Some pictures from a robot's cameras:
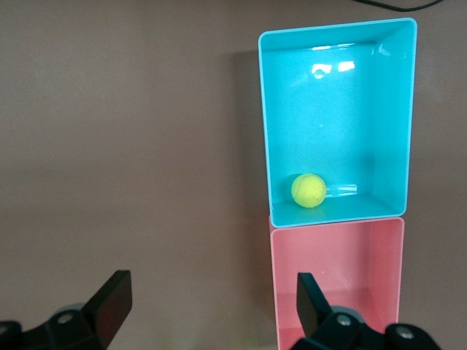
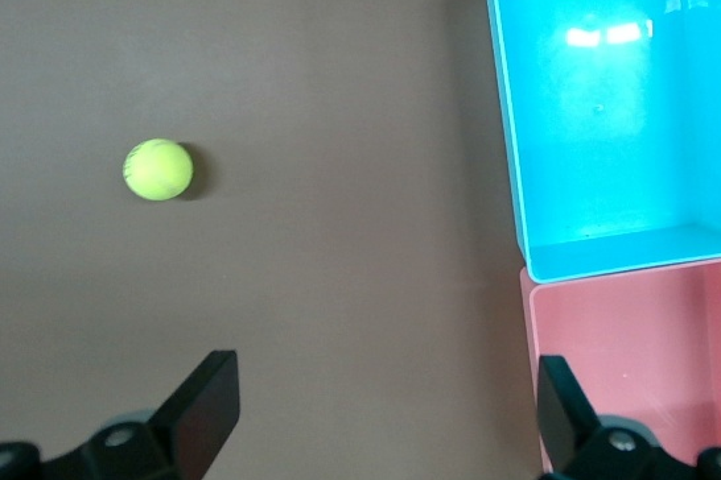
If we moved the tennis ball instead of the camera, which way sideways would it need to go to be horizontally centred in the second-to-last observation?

left

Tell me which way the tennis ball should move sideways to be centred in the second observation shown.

right

